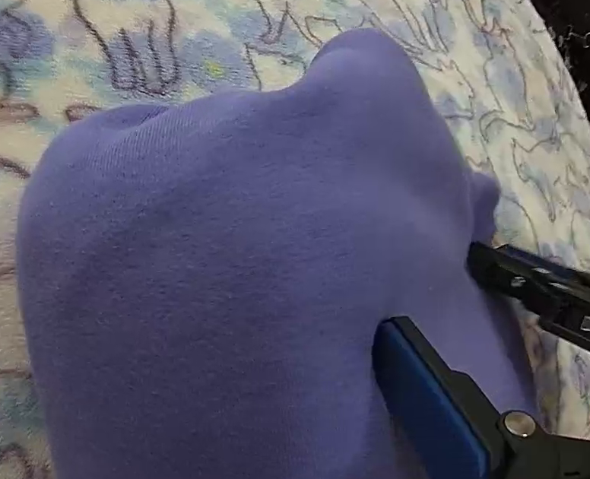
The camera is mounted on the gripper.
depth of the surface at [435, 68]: 34.2cm.
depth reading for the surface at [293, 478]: 9.6cm.
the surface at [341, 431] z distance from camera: 10.3cm.
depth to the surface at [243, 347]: 10.1cm.
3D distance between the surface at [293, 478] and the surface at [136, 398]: 4.0cm.
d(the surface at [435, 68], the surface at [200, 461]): 33.2cm.
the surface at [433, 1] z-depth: 37.4cm.
